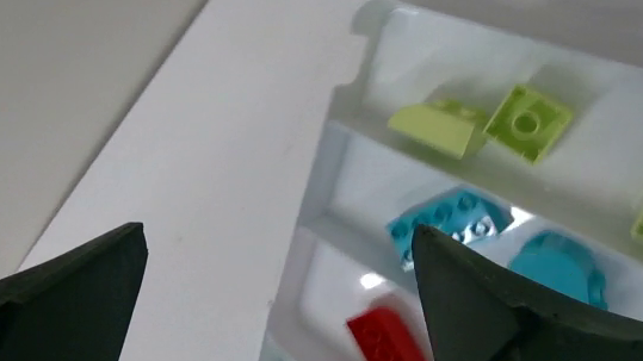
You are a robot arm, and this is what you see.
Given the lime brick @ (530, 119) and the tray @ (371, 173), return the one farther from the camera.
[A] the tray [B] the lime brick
[A]
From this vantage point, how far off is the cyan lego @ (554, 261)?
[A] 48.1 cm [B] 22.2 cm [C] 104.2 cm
[B]
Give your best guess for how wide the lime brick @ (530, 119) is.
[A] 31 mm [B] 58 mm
[A]
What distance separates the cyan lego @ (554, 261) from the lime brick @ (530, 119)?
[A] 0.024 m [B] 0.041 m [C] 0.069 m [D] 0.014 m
[C]
